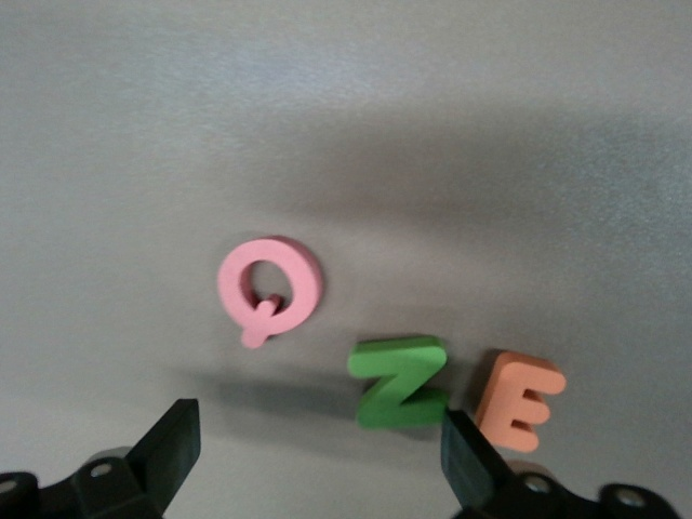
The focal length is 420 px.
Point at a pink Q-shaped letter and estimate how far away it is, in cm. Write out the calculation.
Location: (257, 318)
Endpoints: (224, 308), (316, 261)
Size in the image = sqrt((316 - 224)^2 + (308 - 261)^2) = 103 px
Real size: about 3.5 cm
Depth = focal length * real size / size in the image = 420 * 3.5 / 103 = 14.3 cm
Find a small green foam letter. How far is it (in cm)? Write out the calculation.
Location: (407, 362)
Endpoints: (395, 339), (403, 427)
Size in the image = sqrt((403 - 395)^2 + (427 - 339)^2) = 88 px
Real size: about 3.1 cm
Depth = focal length * real size / size in the image = 420 * 3.1 / 88 = 14.8 cm
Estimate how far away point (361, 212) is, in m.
0.133
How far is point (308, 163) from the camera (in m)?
0.131
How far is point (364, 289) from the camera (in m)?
0.140
